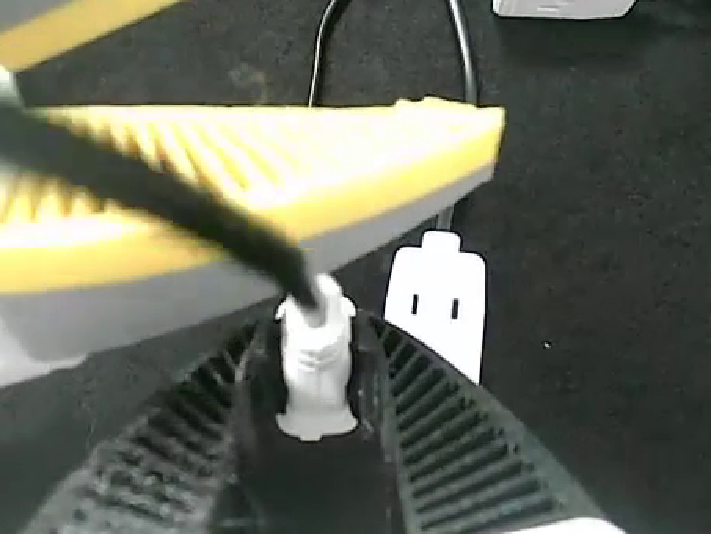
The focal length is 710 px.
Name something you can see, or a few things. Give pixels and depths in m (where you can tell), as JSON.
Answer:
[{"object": "black cable", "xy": [140, 195]}, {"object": "loose white outlet socket", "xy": [435, 300], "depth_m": 0.218}, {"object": "small white plug", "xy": [314, 369], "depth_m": 0.123}]

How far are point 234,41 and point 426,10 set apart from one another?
7.3 centimetres

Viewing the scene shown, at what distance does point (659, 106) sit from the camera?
24.5 centimetres

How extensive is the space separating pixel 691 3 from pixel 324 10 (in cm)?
13.5

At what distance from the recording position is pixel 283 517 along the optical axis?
0.709 feet

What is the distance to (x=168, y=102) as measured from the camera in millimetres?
262

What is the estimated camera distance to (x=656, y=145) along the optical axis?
0.241m

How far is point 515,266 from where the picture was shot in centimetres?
23.3

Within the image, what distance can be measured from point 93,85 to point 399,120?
213mm

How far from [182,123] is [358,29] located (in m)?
0.194

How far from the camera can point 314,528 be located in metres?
0.214

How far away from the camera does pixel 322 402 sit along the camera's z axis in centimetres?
12.8

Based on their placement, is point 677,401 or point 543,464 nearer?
point 543,464

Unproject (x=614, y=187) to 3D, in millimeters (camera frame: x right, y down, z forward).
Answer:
(87, -27, 238)

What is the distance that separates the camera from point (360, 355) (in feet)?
0.405

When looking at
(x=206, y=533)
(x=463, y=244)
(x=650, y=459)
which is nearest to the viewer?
(x=206, y=533)

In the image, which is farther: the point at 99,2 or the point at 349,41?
the point at 349,41

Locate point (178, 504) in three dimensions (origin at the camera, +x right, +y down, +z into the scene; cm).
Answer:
(-2.1, 2.9, 8.8)
